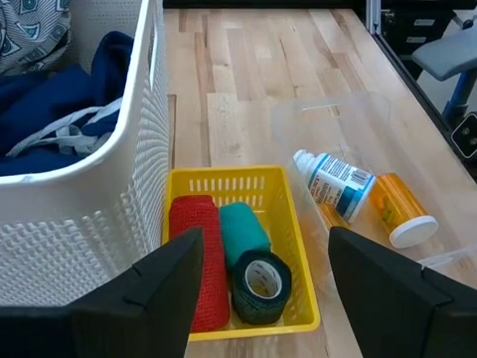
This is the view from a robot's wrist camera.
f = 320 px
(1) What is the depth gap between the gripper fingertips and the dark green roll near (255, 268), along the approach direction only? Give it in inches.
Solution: about 5.1in
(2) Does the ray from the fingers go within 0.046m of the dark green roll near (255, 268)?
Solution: no
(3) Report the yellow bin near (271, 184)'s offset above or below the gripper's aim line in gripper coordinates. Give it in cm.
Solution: 5.9cm down
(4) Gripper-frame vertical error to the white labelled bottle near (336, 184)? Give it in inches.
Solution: 2.2in down
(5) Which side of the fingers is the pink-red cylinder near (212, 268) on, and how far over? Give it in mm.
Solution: 32mm left
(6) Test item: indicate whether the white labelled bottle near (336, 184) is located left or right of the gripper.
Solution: right
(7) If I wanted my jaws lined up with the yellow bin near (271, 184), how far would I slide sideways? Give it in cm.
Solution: 2.3cm right
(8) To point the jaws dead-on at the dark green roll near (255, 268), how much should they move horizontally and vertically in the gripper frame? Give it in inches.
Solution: 0.1in right, 4.0in down
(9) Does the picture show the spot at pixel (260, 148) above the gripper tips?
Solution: yes
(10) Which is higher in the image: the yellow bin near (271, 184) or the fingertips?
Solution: the yellow bin near (271, 184)
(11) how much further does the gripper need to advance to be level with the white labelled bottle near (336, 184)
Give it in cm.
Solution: about 21.0cm
